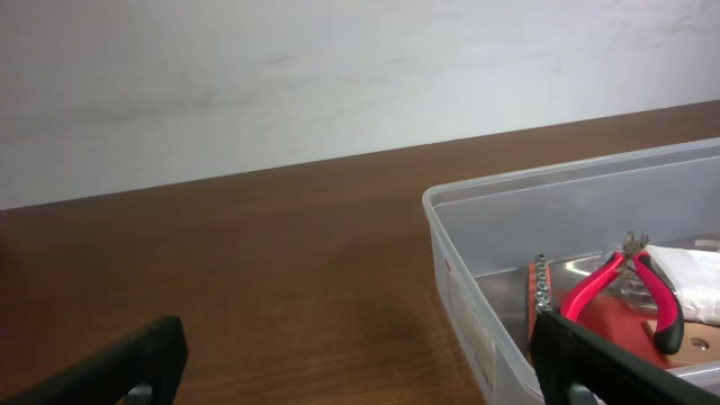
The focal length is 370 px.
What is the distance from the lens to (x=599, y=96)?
2.090ft

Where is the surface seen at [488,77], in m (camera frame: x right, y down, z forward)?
(0.210, -0.210, 0.602)

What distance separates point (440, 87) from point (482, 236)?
35.9 centimetres

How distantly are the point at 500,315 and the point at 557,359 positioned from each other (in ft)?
0.782

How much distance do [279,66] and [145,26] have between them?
7.50 inches

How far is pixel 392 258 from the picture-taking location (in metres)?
0.385

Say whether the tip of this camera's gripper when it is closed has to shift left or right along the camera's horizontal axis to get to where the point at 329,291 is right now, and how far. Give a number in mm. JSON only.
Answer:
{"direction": "left", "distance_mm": 31}

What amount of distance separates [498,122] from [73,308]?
2.136ft

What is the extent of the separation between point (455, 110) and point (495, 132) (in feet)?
0.289

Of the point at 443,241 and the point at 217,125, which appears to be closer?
the point at 443,241

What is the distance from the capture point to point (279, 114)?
1.938 feet

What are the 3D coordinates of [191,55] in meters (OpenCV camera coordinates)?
(-0.251, -0.219, 0.536)

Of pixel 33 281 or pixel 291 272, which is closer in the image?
pixel 291 272

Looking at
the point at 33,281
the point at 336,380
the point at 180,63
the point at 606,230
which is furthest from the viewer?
the point at 180,63

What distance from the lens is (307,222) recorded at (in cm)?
46.6

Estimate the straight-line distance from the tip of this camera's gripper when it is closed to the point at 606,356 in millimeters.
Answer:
55

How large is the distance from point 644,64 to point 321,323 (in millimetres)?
691

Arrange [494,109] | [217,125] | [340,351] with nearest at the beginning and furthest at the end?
[340,351] → [217,125] → [494,109]

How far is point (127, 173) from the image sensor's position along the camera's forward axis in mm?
606

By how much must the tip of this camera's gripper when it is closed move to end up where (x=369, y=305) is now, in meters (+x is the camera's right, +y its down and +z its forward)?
(0.008, 0.058, 0.236)

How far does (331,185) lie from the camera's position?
0.547 m

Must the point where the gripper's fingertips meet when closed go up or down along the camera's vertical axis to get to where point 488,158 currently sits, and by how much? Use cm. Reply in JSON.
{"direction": "up", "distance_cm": 10.5}

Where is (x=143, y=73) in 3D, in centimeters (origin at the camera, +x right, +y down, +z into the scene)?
(-32.5, -19.4, 53.9)

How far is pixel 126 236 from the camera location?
1.592 feet

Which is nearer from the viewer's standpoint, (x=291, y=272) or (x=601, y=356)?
(x=601, y=356)

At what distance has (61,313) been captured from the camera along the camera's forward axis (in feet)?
1.212

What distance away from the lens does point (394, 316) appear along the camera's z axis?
31.6cm
